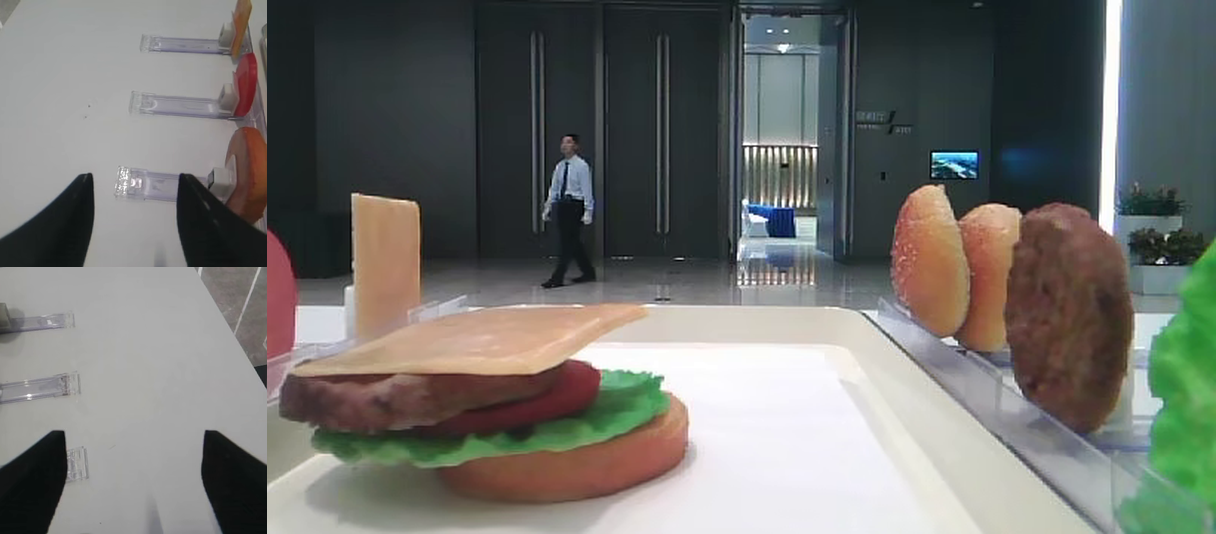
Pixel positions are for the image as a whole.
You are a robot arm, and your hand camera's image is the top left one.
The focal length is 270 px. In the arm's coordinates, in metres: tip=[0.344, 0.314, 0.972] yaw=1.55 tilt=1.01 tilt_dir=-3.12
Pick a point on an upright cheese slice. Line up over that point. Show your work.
Upright cheese slice: pixel (241, 17)
Where the gripper would land: (147, 263)
Offset right in the picture ≈ 0.156 m
Offset up in the picture ≈ 0.312 m
Picture right, in the arm's axes = (cos(yaw), sin(yaw)) = (cos(1.55), sin(1.55)) = (0.021, 1.000)
Picture up, in the arm's axes = (-sin(yaw), cos(yaw)) = (-1.000, 0.021)
Move = offset right × picture right + offset up × picture up = 0.156 × (0.021, 1.000) + 0.312 × (-1.000, 0.021) = (-0.309, 0.163) m
New position = tip + move = (0.344, 0.314) + (-0.309, 0.163) = (0.035, 0.477) m
Distance to move = √((-0.309)² + 0.163²) = 0.349 m
Lined up already (within 0.02 m)? 0.349 ≥ 0.02, so no
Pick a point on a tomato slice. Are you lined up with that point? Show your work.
Tomato slice: pixel (246, 83)
Where the gripper would land: (147, 263)
Offset right in the picture ≈ 0.132 m
Offset up in the picture ≈ 0.186 m
Picture right, in the arm's axes = (cos(yaw), sin(yaw)) = (cos(1.55), sin(1.55)) = (0.021, 1.000)
Picture up, in the arm's axes = (-sin(yaw), cos(yaw)) = (-1.000, 0.021)
Move = offset right × picture right + offset up × picture up = 0.132 × (0.021, 1.000) + 0.186 × (-1.000, 0.021) = (-0.183, 0.136) m
New position = tip + move = (0.344, 0.314) + (-0.183, 0.136) = (0.161, 0.450) m
Distance to move = √((-0.183)² + 0.136²) = 0.228 m
Lined up (within 0.02 m)? 0.228 ≥ 0.02, so no
